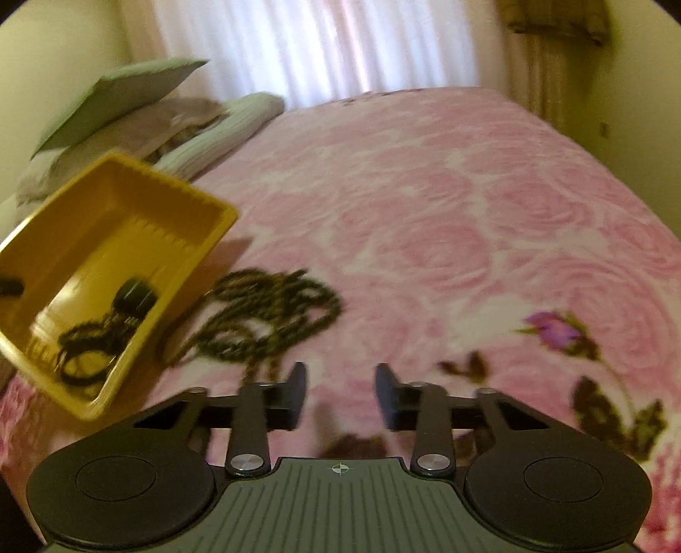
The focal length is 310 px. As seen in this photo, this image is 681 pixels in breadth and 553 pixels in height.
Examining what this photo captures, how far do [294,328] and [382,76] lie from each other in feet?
5.696

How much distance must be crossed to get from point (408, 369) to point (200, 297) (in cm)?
20.1

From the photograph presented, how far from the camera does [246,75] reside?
155.9 centimetres

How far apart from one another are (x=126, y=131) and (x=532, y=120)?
35.34 inches

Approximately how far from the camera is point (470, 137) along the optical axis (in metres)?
0.482

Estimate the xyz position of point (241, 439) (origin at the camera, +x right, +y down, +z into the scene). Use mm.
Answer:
(-21, 32, 62)

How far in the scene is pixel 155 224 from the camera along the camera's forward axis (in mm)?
343

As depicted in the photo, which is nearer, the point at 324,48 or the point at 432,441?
the point at 432,441

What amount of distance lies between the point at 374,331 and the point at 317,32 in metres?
1.832

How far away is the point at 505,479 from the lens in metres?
0.046

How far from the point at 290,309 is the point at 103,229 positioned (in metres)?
0.278

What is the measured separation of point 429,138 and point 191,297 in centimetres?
49.6

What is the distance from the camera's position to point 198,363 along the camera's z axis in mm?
220

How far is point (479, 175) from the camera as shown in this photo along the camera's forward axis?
34.9 centimetres

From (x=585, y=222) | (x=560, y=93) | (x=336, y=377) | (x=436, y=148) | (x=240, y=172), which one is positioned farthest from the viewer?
(x=560, y=93)

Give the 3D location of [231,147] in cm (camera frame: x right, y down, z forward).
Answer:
(-29.1, -40.5, 78.3)

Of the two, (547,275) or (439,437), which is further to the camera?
(547,275)

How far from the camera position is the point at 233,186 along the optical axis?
536 mm

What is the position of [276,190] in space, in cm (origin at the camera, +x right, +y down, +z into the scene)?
(-9.1, -15.8, 46.4)

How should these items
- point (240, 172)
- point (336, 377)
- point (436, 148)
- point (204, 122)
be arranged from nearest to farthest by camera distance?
point (336, 377) < point (436, 148) < point (240, 172) < point (204, 122)

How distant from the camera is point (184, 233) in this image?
13.56 inches

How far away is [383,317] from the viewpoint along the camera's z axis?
0.215 m

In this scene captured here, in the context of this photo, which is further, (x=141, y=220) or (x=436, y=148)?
(x=436, y=148)
